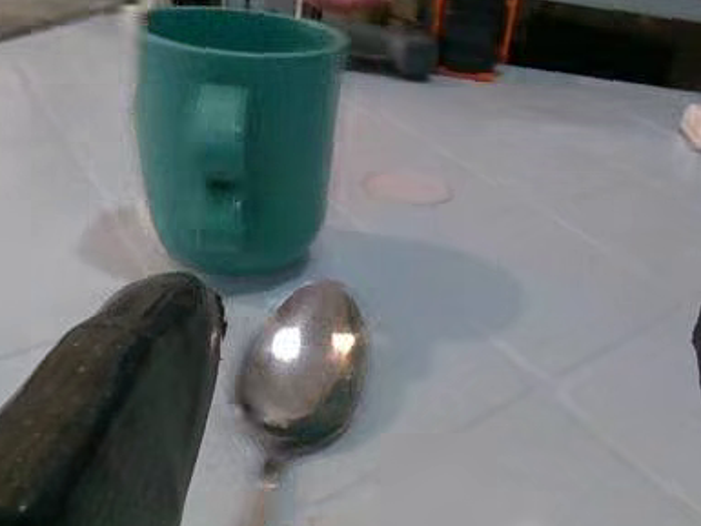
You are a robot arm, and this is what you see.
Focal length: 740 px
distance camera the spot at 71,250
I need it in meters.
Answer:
0.312 m.
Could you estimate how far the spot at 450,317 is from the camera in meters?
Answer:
0.292 m.
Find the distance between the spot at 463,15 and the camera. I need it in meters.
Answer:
0.639 m.
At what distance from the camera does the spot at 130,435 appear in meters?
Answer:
0.070 m.
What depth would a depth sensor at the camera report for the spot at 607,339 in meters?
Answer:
0.289 m.
